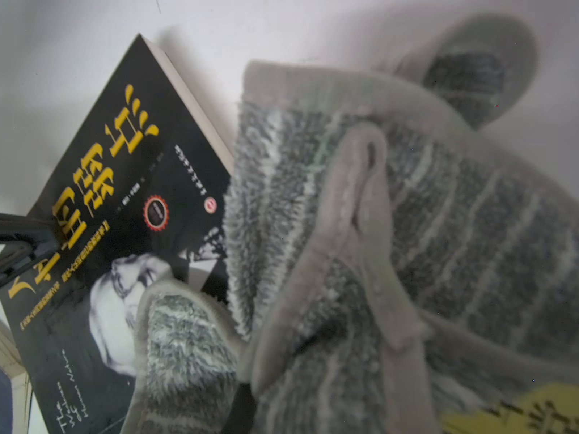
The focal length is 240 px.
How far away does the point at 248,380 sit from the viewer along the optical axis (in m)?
0.07

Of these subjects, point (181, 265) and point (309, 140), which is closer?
point (309, 140)

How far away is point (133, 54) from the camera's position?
119mm

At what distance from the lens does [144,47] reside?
11.7 cm

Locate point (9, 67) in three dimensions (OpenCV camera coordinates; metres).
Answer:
(-0.231, -0.115, 0.180)

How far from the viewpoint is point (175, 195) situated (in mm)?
115

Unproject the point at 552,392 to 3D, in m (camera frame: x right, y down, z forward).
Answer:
(0.075, 0.047, 0.077)

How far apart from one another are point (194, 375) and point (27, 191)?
20.9cm

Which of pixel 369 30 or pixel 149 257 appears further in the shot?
pixel 149 257

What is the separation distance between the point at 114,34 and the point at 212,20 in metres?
0.07

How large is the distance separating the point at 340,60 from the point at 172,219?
0.10m

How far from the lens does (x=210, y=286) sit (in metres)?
0.11

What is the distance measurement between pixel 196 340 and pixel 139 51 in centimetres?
13.5

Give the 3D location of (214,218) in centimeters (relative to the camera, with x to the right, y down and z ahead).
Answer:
(-3.4, 0.1, 10.8)

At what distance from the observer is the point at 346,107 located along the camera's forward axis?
0.06 metres

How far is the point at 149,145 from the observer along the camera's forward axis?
4.64 inches

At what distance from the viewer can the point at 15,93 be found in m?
0.18

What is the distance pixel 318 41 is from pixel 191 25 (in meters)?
0.07

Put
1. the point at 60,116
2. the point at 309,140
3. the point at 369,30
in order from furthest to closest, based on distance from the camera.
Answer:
1. the point at 60,116
2. the point at 369,30
3. the point at 309,140

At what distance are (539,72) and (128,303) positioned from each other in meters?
0.19

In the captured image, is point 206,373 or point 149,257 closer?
point 206,373

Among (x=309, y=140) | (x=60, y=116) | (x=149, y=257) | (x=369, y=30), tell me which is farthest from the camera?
(x=60, y=116)

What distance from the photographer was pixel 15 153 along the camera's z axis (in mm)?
183
